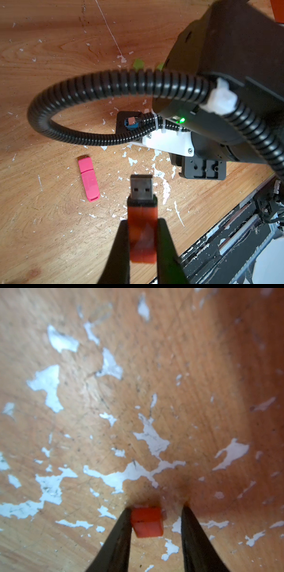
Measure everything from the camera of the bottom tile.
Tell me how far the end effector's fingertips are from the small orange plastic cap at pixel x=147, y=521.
8 mm
